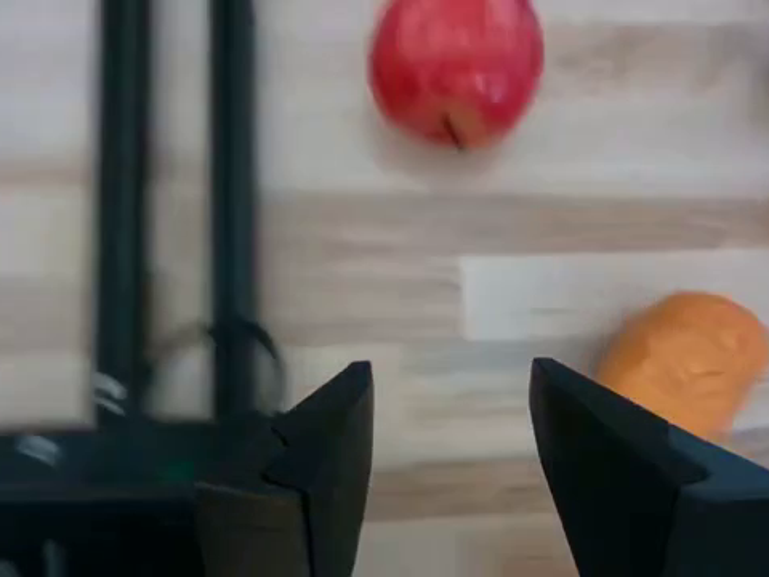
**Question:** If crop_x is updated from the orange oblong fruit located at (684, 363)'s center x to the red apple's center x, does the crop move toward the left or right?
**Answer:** Left

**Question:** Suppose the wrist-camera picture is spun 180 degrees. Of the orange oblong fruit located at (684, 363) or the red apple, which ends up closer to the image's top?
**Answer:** The orange oblong fruit

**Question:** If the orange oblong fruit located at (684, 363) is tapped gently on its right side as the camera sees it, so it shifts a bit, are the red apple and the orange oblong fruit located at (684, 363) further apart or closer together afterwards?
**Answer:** Closer together

